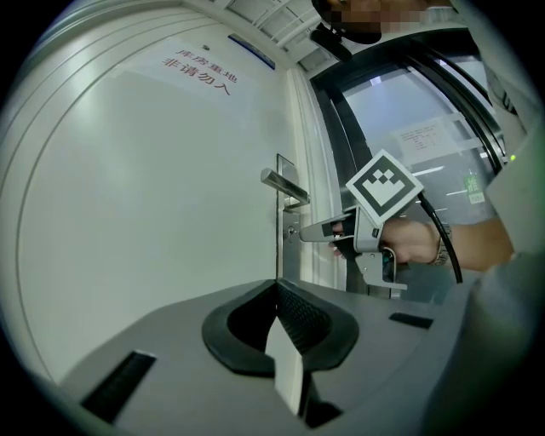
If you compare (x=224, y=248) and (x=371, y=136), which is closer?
(x=224, y=248)

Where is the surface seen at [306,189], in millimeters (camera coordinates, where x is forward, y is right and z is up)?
(343, 97, 78)

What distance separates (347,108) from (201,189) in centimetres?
109.6

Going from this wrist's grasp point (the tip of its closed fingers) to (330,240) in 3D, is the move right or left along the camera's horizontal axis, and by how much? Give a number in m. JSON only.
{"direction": "right", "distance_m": 0.082}

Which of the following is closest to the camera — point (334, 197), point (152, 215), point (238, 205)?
point (152, 215)

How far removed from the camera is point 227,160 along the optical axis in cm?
21.3

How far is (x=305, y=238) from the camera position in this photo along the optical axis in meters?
0.230

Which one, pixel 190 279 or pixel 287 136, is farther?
pixel 287 136

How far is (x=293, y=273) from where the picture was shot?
27.8cm

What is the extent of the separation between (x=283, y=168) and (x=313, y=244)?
212 mm

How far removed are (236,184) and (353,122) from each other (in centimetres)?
91.9

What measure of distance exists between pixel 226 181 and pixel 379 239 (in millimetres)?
233

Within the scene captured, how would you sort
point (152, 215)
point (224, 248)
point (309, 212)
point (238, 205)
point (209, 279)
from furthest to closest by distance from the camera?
1. point (309, 212)
2. point (238, 205)
3. point (224, 248)
4. point (209, 279)
5. point (152, 215)

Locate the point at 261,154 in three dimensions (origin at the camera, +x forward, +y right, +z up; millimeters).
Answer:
(276, -23, 145)

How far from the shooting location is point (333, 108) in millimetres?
703

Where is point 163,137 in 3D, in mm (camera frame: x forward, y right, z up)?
(136, -158, 118)

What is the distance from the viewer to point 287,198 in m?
0.291

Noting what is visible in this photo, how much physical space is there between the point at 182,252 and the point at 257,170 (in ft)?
0.671

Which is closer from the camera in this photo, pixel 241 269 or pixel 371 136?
pixel 241 269

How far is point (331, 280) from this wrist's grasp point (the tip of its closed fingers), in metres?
0.288

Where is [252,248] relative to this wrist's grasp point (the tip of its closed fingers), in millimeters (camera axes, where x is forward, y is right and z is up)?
(114, -42, -1)

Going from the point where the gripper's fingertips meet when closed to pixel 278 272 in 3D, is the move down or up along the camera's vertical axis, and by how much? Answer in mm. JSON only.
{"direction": "down", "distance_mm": 61}

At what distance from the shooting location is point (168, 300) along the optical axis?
0.117m

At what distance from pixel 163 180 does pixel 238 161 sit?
0.445 feet

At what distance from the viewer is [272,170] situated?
0.182 meters

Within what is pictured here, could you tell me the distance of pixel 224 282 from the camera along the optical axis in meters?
0.177

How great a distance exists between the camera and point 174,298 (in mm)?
123
